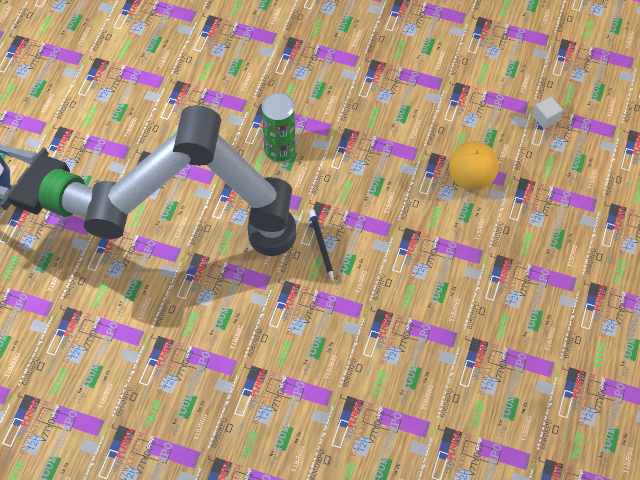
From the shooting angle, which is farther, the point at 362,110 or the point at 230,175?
the point at 362,110

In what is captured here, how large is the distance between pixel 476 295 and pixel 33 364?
70.6cm

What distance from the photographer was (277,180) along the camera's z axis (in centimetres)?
187.3

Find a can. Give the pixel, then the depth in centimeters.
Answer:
(278, 126), 194.6 centimeters

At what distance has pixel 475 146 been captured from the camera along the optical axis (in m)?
1.974

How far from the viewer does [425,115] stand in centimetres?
209.2

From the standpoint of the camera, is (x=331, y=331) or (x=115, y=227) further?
(x=331, y=331)

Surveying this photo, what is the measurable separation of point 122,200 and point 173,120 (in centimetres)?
37.0

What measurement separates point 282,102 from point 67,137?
39.6cm

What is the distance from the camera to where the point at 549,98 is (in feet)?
6.789

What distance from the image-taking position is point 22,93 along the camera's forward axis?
6.918 ft

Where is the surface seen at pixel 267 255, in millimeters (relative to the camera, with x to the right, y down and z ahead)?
(-85, 25, 1952)

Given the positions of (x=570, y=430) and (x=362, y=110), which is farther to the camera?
(x=362, y=110)

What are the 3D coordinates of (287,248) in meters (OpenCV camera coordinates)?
(-0.053, 0.014, 1.950)

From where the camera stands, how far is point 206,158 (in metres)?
1.729

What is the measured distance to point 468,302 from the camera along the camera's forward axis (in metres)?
1.919

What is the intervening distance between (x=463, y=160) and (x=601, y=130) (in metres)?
0.284

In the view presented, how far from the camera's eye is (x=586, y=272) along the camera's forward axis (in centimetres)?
194.7

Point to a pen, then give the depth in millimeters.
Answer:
(321, 243), 1957 millimeters
